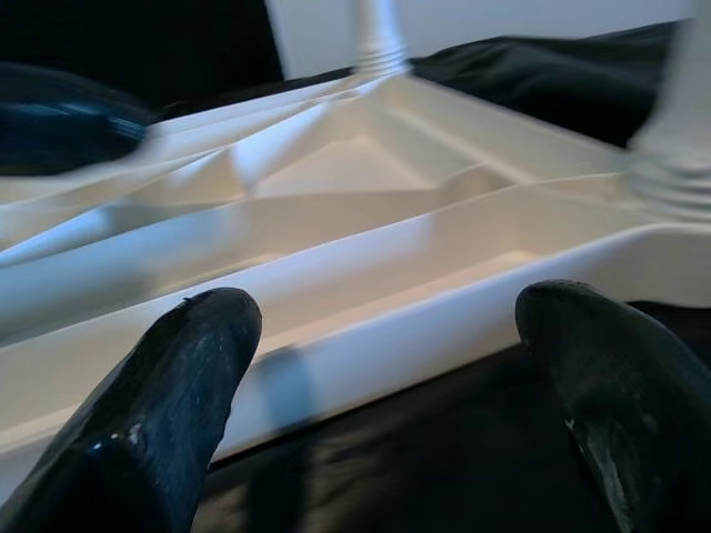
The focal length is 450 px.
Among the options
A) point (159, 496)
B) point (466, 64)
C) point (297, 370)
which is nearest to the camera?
point (159, 496)

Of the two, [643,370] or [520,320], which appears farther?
[520,320]

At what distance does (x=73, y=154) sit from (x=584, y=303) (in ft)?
0.41

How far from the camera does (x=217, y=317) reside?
8.2 cm

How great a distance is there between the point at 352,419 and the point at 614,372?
0.304ft

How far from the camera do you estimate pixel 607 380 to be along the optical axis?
2.79 inches

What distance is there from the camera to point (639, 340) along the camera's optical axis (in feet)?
0.22

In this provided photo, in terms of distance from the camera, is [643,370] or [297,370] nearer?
[643,370]

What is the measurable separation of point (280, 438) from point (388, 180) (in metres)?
0.18

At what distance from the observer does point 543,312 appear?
0.300 feet

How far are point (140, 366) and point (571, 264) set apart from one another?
11.9cm

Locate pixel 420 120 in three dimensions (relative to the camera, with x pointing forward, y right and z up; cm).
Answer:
(30.9, 4.4, 9.6)

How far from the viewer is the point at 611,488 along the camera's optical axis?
0.230 feet

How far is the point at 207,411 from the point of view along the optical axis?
75 millimetres

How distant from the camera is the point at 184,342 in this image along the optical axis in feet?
0.23

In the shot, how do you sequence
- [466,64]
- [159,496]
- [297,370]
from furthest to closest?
1. [466,64]
2. [297,370]
3. [159,496]

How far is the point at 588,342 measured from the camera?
0.08 metres

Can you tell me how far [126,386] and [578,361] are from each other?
73 mm

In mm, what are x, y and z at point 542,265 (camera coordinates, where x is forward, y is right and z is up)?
(133, 55, -2)

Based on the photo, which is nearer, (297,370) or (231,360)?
(231,360)

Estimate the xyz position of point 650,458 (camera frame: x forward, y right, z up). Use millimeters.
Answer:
(62, 41, -28)

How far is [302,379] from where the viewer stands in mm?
132
